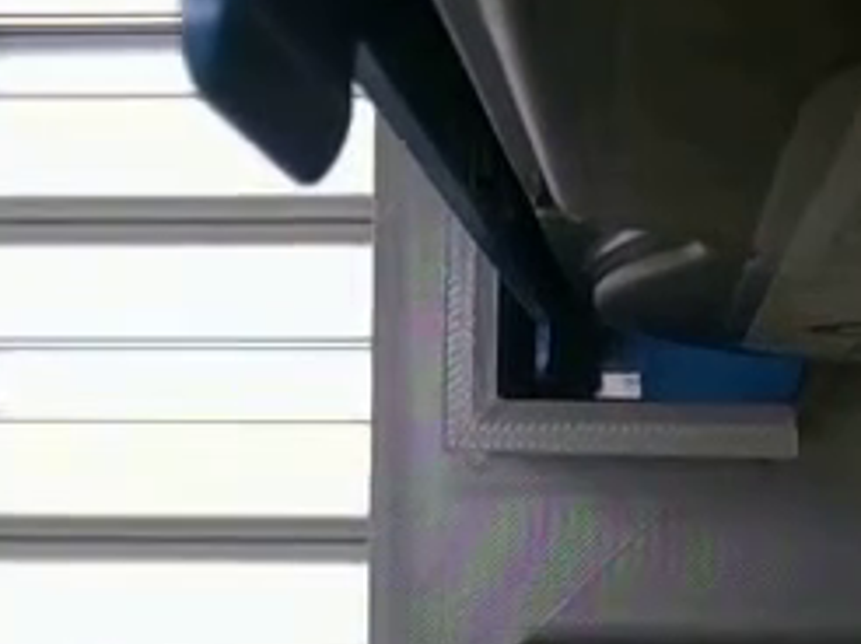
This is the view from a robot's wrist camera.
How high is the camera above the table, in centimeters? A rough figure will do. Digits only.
17

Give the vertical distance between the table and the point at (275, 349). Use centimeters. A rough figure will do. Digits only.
0

